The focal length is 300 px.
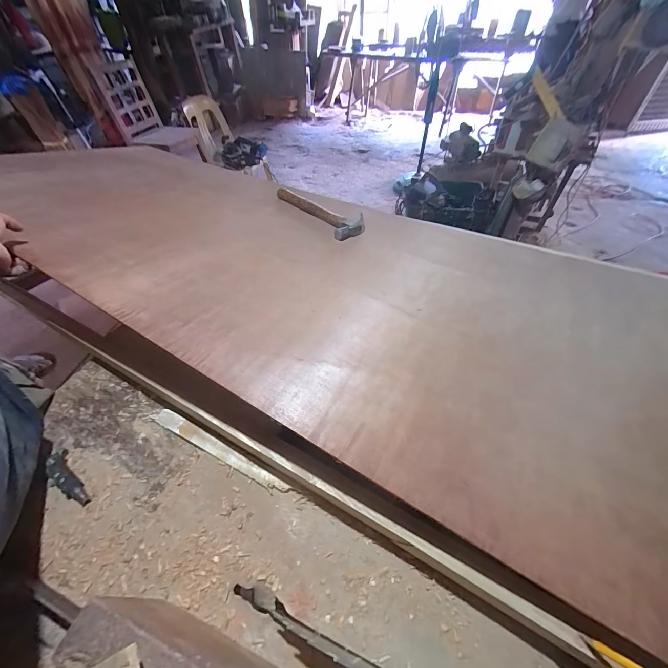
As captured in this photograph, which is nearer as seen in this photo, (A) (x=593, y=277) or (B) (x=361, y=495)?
(B) (x=361, y=495)

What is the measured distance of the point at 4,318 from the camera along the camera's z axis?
73.20 inches

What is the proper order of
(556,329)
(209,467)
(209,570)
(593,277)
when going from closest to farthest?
(209,570) < (209,467) < (556,329) < (593,277)

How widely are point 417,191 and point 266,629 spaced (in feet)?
7.01

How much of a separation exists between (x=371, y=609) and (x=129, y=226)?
0.90 metres

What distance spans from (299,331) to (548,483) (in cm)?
40.1

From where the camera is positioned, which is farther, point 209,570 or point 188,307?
point 188,307

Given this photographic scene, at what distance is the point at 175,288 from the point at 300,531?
0.46m

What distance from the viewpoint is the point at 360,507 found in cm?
39.0

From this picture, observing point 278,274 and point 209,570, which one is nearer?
point 209,570

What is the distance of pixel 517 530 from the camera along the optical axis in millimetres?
331

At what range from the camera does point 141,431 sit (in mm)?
522

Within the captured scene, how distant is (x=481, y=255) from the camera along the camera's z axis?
2.391 ft

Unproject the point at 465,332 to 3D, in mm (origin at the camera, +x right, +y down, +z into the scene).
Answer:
(242, -2, 550)

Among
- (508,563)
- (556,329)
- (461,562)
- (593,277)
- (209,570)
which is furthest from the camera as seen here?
(593,277)

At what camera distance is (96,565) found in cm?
40.0

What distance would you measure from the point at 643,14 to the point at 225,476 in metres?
1.71

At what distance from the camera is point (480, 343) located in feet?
1.74

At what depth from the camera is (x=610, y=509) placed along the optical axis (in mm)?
351

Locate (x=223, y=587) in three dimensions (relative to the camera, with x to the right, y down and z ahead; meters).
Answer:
(-0.141, 0.323, 0.381)

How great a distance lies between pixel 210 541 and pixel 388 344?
392 mm

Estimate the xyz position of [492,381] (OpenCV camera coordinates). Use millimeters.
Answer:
(250, 76, 471)

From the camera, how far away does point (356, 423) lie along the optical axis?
0.40 m
